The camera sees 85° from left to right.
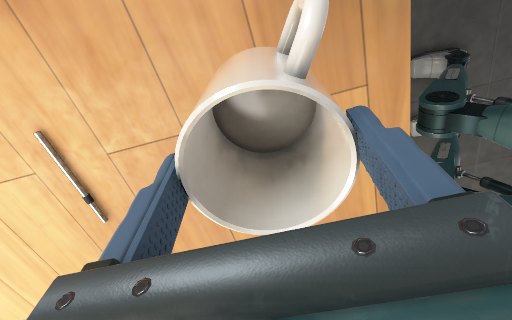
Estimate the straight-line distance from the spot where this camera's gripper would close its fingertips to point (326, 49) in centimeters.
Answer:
24.4

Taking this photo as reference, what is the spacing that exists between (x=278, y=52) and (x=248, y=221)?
4.11 inches

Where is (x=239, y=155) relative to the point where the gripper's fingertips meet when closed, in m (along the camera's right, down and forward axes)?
(-0.018, 0.004, 0.064)

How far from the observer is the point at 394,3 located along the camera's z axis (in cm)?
31.6

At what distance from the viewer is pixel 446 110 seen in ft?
2.246

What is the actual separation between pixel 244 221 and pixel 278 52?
10.5 centimetres

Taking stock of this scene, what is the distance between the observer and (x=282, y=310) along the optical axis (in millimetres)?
51

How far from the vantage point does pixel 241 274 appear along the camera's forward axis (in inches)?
2.34

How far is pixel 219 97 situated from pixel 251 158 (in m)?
0.107

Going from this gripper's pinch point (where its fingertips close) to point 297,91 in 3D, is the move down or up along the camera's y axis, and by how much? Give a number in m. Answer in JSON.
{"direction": "up", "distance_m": 0.021}

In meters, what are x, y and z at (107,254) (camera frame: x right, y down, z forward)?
(-0.052, 0.033, 0.097)

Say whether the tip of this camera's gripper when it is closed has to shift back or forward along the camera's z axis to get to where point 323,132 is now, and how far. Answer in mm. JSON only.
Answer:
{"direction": "forward", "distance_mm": 33}

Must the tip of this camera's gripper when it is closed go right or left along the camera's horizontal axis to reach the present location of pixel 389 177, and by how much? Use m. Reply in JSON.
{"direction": "right", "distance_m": 0.041}

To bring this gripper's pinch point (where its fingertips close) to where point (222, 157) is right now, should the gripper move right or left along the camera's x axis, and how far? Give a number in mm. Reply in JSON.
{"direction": "left", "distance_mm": 29}

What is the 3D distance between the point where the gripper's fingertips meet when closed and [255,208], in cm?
4.3

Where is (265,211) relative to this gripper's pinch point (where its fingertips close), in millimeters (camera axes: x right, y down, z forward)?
(1, 39, 19)

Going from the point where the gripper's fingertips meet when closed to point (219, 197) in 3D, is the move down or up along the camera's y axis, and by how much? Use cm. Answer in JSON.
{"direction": "down", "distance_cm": 3.0}

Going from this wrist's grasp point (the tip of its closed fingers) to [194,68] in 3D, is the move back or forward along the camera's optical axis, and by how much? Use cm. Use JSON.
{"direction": "forward", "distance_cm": 20.3}

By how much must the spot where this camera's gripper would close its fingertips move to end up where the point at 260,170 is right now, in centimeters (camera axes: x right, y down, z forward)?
(-0.2, 1.5, 5.5)

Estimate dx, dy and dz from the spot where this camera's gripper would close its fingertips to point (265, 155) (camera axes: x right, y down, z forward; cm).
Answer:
(0.3, 0.4, 7.3)
